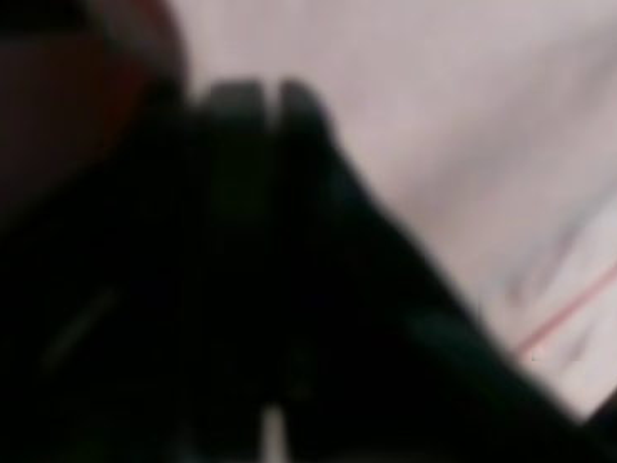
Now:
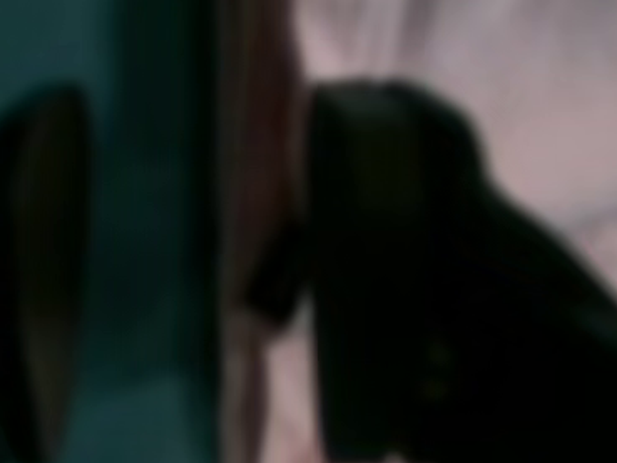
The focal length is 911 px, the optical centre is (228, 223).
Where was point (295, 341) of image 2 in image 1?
out of view
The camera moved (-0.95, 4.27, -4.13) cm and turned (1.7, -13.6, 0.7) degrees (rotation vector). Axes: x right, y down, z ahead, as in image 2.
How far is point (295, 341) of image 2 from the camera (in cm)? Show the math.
Same point in image 1: out of view, so can't triangulate
Depth ≈ 20.9 cm
